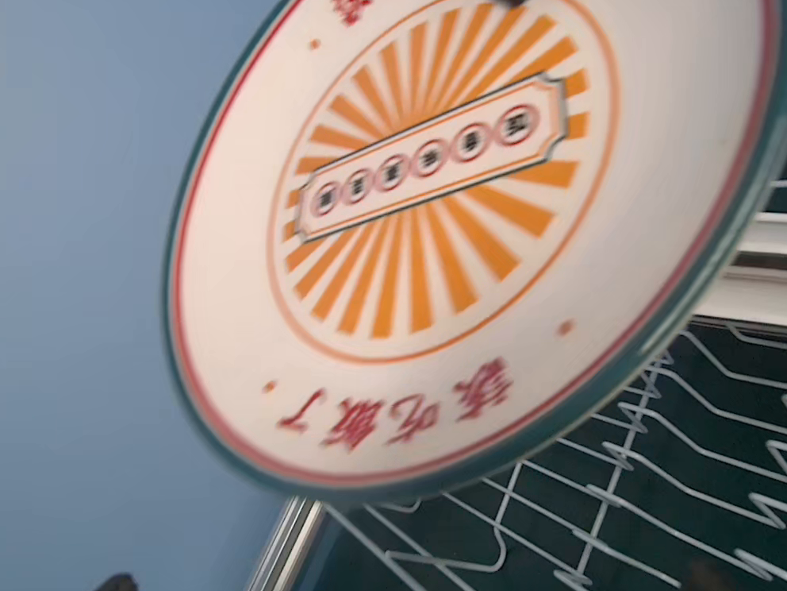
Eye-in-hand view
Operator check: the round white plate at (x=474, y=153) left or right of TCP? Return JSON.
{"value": "right"}

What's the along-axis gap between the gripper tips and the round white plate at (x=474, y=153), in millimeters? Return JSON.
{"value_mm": 93}

